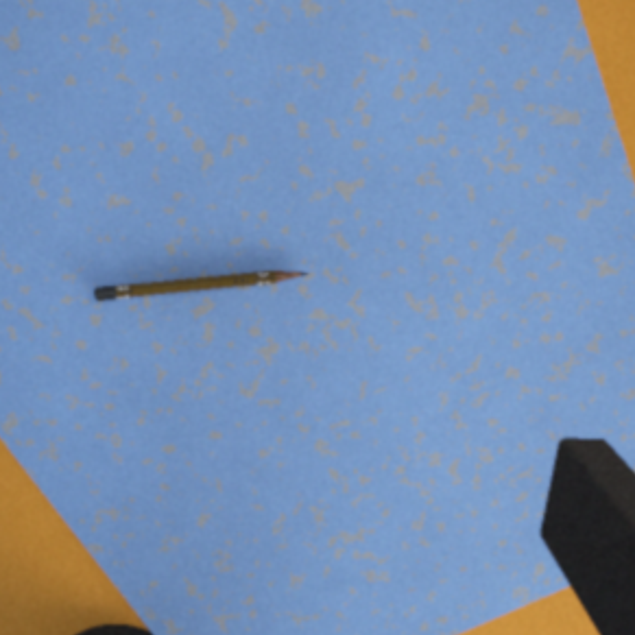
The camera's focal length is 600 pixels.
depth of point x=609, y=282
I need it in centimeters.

Around 39.3 centimeters.

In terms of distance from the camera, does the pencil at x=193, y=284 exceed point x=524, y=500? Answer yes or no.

No.

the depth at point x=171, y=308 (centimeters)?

Maybe 35.2 centimeters.

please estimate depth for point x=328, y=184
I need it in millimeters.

Depth: 337 millimeters.

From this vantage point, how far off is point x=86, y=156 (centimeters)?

Close to 30.7 centimeters.

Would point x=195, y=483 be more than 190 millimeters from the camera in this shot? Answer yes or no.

Yes.

